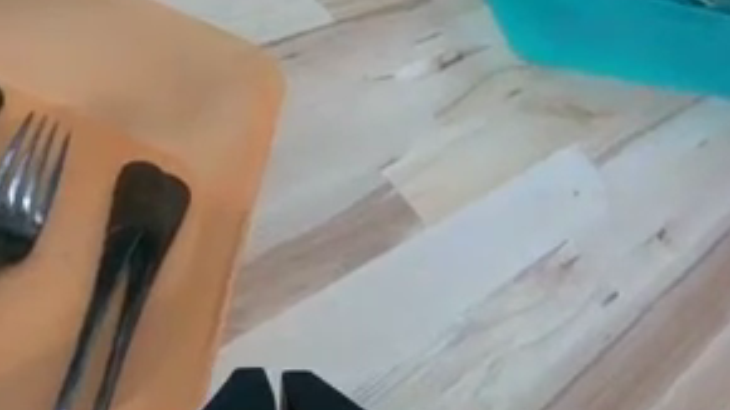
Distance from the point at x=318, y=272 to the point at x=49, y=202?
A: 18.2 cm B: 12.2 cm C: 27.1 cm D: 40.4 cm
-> B
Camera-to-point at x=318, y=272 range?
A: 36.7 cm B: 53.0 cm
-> A
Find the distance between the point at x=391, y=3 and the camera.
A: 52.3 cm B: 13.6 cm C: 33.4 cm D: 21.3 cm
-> A
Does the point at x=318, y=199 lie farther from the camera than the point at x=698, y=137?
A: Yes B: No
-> B
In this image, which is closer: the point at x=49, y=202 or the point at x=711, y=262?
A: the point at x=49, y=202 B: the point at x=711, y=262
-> A
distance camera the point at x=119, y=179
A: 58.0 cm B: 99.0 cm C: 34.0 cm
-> C
